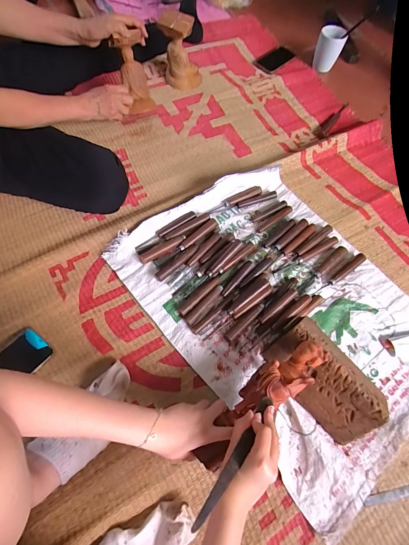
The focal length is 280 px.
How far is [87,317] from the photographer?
23.05 inches

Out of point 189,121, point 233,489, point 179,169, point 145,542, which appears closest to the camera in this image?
point 233,489

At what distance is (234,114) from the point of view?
2.912ft

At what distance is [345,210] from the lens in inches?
28.83

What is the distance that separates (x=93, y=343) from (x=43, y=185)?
0.363 m

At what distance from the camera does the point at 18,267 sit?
60.6cm

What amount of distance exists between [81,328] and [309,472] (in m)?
0.496

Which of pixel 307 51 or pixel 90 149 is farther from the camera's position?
pixel 307 51

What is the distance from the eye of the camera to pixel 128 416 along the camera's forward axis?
0.371 m

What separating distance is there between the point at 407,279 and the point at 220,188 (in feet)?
1.600

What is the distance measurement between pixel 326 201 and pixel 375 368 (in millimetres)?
421

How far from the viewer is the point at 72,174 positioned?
62.2cm

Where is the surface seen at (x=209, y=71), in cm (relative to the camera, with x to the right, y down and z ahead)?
(1.6, -67.4, 94.5)

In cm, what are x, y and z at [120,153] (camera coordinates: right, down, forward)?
(-22.7, -32.3, 76.3)

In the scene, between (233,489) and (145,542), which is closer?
(233,489)

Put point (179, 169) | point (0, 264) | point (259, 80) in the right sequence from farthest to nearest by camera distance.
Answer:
point (259, 80)
point (179, 169)
point (0, 264)

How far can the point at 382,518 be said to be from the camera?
1.548 feet

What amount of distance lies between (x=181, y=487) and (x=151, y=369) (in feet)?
0.652

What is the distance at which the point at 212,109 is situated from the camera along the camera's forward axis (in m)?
0.882

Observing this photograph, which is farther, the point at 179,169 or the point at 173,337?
the point at 179,169

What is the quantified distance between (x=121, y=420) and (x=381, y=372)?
1.639 ft

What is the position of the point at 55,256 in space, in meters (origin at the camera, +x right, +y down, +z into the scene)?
(-0.328, -0.035, 0.622)

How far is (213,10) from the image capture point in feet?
3.575
